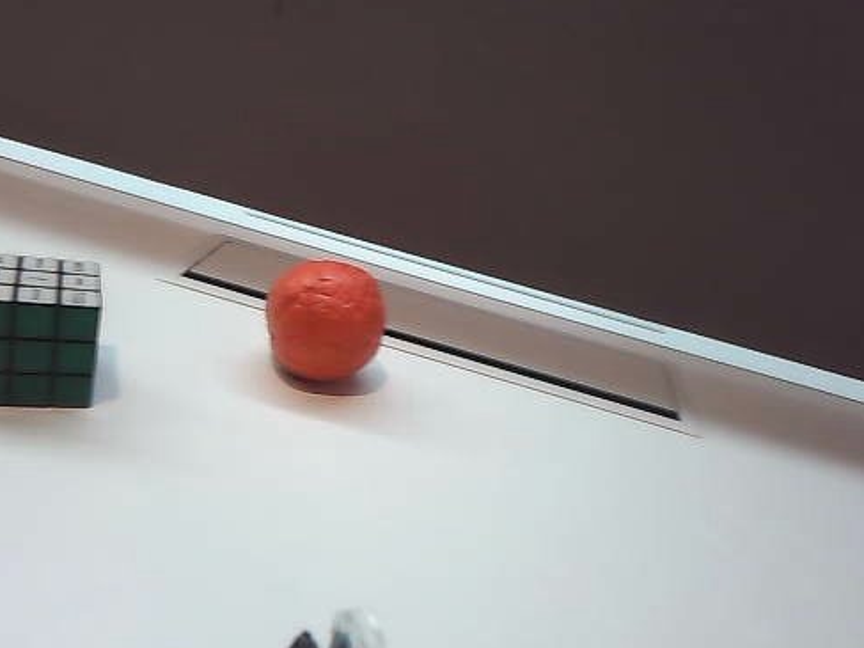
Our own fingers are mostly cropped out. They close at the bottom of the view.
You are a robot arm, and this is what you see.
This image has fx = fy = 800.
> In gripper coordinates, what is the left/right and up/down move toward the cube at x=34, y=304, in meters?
0.168 to the left; 0.104 down
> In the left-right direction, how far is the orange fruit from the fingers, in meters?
0.042 to the left
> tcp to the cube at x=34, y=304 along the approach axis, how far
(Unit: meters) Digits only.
0.263
